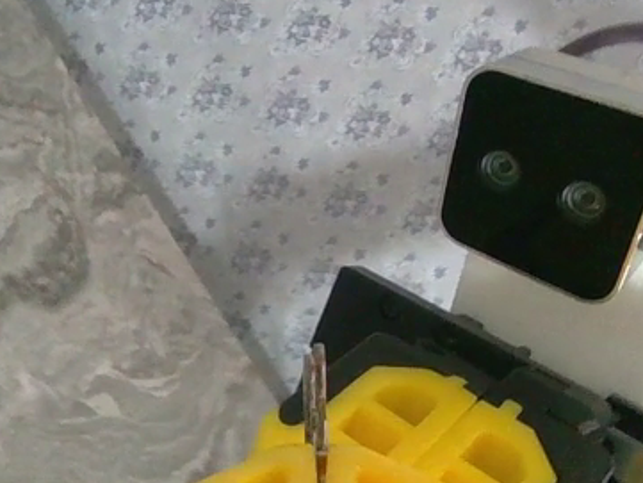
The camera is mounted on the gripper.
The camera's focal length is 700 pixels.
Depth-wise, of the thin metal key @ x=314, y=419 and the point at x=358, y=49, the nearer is the thin metal key @ x=314, y=419.
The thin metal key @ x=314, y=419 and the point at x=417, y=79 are 600mm apart.
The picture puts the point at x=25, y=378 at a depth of 477mm.
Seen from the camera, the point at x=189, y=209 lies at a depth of 737mm.
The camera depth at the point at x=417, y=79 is 657mm.
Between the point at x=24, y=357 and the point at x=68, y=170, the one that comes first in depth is the point at x=24, y=357.
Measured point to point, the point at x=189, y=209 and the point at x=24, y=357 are 286mm apart.
